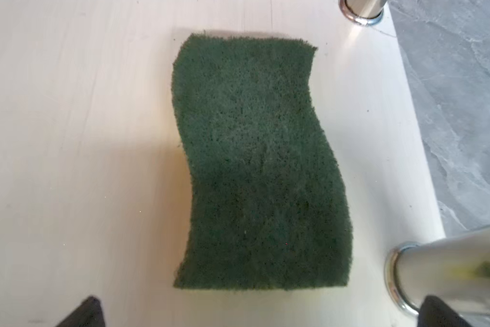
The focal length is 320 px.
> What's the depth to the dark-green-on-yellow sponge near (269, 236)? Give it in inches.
Looks like 5.0 in.
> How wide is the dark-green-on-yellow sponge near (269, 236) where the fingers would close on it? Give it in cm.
That'd be about 6.3 cm.
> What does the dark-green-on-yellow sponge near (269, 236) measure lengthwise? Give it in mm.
Maybe 108 mm.
